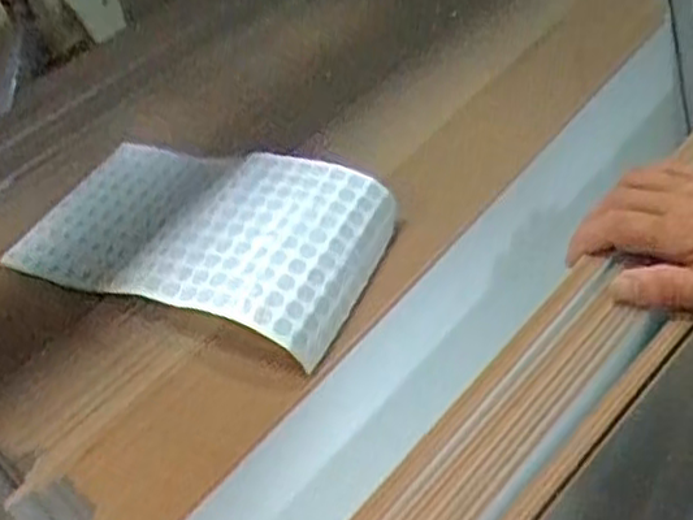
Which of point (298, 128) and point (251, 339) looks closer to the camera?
point (251, 339)

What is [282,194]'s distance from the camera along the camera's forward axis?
490mm

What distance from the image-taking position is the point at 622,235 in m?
0.449

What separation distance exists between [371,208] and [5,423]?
0.222 m

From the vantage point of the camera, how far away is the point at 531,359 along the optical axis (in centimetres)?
41.7

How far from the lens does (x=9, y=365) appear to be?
1.516 feet

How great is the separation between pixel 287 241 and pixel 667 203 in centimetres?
20.3

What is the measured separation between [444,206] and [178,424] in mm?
546

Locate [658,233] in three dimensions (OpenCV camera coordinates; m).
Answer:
(0.162, -0.014, 0.438)

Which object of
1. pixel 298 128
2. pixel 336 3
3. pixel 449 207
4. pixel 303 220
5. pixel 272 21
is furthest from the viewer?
pixel 449 207

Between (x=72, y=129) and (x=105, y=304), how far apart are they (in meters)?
0.353

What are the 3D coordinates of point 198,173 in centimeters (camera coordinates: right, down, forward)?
(-9.5, -5.5, 54.5)

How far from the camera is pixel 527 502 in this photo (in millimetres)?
365

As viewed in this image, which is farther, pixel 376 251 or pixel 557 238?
pixel 557 238

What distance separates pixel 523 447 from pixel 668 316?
11.0 cm

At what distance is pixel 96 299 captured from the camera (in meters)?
0.479

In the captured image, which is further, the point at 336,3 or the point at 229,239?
the point at 336,3

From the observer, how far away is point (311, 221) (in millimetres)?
472

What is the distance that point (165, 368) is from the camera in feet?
1.458

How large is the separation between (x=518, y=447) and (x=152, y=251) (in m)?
0.232

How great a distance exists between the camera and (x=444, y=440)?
15.30 inches

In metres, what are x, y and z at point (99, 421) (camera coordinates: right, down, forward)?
(-0.123, 0.080, 0.424)

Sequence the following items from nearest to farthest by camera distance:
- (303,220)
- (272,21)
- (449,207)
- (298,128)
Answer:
(303,220) < (272,21) < (298,128) < (449,207)
